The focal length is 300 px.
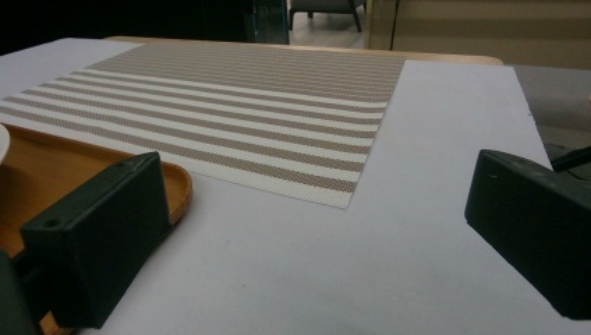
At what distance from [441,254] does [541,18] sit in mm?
1482

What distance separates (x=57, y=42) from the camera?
2.014 feet

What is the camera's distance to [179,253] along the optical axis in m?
0.171

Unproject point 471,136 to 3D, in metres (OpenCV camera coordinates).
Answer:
(0.143, -0.025, 0.244)

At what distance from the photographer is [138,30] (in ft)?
3.536

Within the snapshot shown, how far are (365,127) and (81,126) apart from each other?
0.279 m

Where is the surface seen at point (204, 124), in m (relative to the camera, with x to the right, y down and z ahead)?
(-0.086, -0.040, 0.288)

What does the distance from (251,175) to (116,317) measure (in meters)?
0.116

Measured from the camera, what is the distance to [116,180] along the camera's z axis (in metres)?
0.073

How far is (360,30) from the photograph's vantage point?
3.211 meters

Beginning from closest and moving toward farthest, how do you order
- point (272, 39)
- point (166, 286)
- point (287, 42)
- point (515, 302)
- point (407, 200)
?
point (515, 302) → point (166, 286) → point (407, 200) → point (272, 39) → point (287, 42)

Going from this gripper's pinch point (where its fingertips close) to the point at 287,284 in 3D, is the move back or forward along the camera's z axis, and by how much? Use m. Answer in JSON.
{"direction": "forward", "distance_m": 0.038}

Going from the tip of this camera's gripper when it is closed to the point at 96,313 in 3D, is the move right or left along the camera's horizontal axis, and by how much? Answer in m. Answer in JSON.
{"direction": "left", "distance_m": 0.050}

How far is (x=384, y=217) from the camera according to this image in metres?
0.182

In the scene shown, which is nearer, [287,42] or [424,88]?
[424,88]

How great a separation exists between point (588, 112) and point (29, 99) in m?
2.244

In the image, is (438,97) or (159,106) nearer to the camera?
(438,97)

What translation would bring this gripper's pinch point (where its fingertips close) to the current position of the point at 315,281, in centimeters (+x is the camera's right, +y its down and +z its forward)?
(0.1, 5.0, 3.9)

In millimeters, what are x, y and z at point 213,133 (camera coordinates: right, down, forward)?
(-73, -31, 275)

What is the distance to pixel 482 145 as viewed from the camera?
0.232 meters

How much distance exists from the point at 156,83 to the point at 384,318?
37.4 centimetres

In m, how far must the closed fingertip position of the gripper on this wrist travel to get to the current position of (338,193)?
0.091

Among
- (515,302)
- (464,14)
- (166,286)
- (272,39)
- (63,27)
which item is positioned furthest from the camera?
(272,39)

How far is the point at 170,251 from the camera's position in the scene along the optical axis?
0.564 feet

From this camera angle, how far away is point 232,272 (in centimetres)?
15.8

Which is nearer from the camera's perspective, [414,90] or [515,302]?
[515,302]
